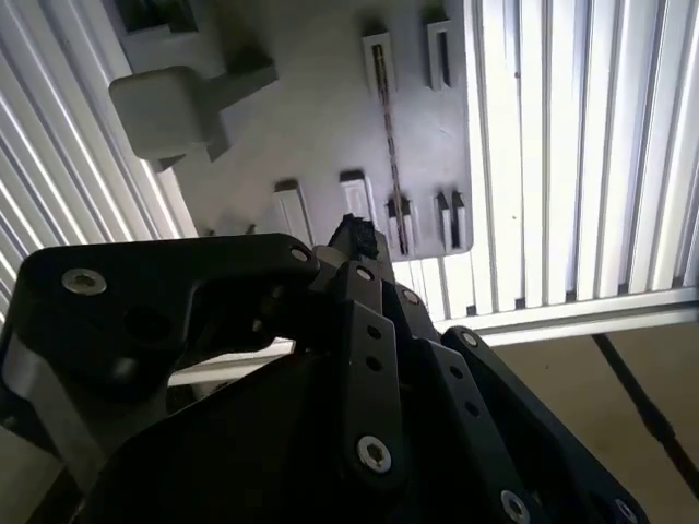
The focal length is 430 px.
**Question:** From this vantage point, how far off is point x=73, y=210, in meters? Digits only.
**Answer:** 0.334

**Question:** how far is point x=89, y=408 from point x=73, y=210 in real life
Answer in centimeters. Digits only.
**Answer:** 32.9

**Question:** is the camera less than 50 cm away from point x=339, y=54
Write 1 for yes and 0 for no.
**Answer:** 1

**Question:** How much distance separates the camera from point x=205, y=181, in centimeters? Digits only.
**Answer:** 30.8

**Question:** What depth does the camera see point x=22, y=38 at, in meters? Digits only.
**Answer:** 0.273

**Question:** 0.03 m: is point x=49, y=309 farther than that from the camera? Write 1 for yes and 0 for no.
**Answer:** 1

